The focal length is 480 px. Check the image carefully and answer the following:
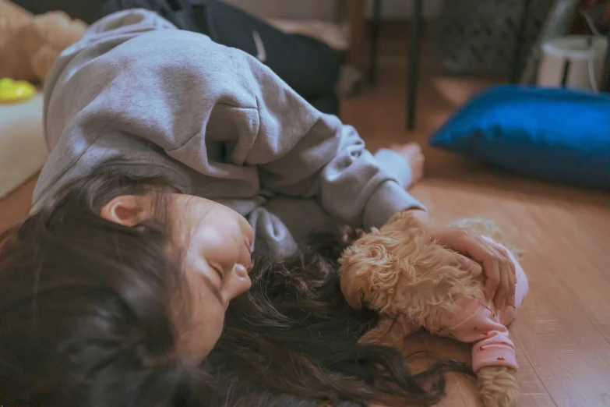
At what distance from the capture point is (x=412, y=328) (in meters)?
0.63

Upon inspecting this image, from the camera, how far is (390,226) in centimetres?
65

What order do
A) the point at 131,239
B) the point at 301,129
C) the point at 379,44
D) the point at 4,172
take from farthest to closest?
the point at 379,44 > the point at 4,172 > the point at 301,129 > the point at 131,239

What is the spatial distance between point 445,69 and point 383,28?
0.27m

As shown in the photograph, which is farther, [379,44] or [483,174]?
[379,44]

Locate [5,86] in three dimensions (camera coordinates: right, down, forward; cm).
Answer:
(-77, -30, 123)

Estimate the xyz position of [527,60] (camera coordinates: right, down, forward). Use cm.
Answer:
(62, -40, 133)

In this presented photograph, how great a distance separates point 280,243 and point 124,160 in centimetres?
25

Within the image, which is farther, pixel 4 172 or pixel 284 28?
pixel 284 28

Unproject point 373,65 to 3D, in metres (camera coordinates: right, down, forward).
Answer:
(0.23, -0.46, 1.60)

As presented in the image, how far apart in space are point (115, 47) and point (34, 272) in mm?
406

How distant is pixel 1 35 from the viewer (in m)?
1.28

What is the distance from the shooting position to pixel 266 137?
2.23ft

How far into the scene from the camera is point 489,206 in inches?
35.9

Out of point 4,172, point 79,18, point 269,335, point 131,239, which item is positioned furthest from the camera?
point 79,18

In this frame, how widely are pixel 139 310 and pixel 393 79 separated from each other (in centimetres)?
142

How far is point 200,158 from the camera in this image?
2.07 ft

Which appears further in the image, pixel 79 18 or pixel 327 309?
pixel 79 18

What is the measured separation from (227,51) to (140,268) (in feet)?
1.20

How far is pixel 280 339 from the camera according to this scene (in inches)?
23.3

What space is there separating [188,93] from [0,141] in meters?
0.67

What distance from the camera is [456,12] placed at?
148cm

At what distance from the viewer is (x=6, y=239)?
61 centimetres
